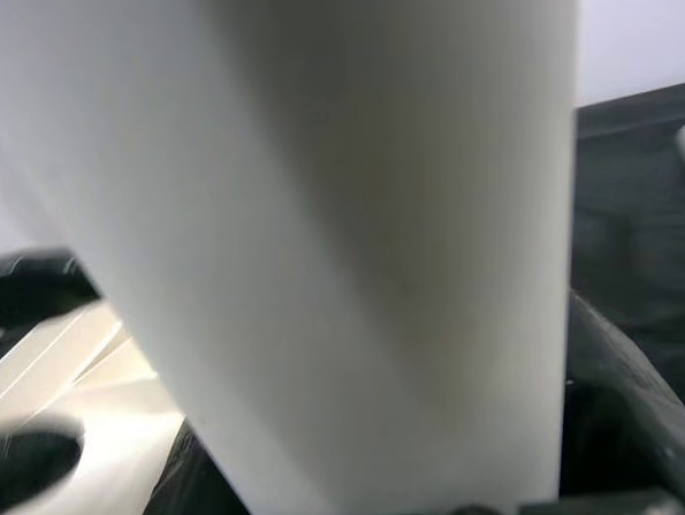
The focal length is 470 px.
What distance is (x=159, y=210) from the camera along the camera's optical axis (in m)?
0.047

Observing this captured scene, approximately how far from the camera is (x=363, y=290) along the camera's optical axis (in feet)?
0.162

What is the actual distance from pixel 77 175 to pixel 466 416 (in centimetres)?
5.2

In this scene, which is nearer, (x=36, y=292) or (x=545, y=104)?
(x=545, y=104)

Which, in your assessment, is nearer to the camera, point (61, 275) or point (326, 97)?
point (326, 97)

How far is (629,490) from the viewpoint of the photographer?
0.205 feet

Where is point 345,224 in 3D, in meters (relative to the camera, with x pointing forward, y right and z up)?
(0.046, 0.000, 0.003)

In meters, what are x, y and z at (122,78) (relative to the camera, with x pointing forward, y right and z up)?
(0.042, -0.020, 0.016)

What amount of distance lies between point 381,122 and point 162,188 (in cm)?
2.2

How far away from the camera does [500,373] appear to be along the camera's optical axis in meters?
0.057

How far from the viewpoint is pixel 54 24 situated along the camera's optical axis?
41mm

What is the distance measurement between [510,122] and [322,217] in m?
0.021

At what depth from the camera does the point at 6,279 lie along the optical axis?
0.152m

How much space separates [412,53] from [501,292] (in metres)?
0.028

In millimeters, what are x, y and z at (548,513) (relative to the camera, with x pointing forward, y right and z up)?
(55, 24, -30)

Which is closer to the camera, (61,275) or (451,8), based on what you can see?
(451,8)

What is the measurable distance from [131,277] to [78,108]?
18mm

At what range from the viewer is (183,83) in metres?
0.041

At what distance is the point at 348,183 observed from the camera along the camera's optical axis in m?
0.045

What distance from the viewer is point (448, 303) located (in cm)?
5.1

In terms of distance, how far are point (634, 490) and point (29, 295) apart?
0.563ft
